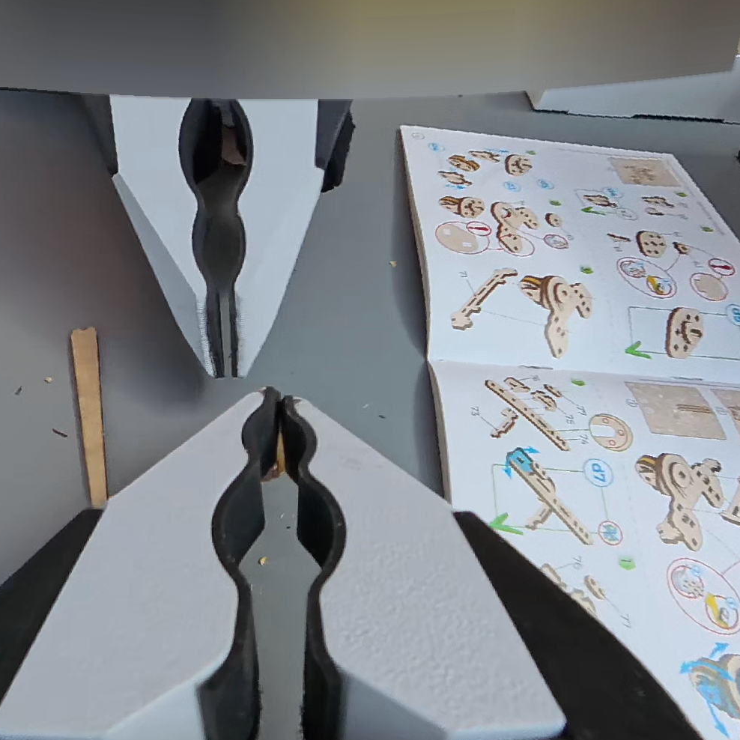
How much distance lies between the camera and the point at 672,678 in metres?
0.173

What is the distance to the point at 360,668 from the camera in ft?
0.221

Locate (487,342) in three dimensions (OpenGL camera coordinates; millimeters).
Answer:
(42, 8, -239)

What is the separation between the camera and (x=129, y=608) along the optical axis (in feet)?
0.234

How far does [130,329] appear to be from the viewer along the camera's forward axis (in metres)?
0.214

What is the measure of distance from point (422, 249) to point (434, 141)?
87mm

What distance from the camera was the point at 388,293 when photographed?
0.252 m

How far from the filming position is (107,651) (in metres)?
0.065

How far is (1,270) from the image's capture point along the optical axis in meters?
0.220

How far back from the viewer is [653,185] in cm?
32.5

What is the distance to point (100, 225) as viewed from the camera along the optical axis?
9.63 inches

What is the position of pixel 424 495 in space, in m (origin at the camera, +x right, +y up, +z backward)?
(0.008, -0.021, -0.099)

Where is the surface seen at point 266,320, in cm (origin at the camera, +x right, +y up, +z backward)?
(-3.3, 1.4, -18.5)
